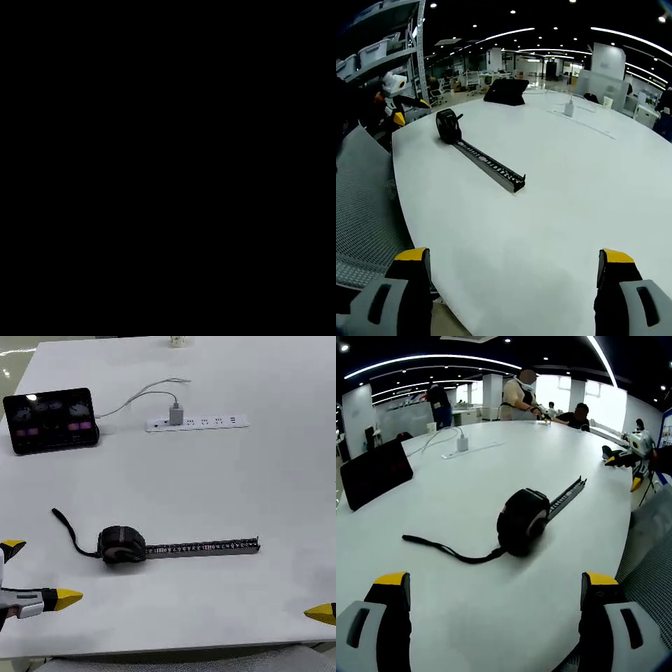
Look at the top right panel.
- How much distance lies between the spot at [613, 195] and the case seen at [449, 126], point to point, in mm? Tell me briefly.
- roughly 398mm
- Need depth of the spot at [540, 57] from the camera. In mm, please. Answer in a sentence.
- The depth is 4682mm.
- Which is at a greater distance from the camera, the case seen at [449, 126] or the spot at [618, 182]? Answer in a sentence.
- The case seen at [449, 126] lies farther out.
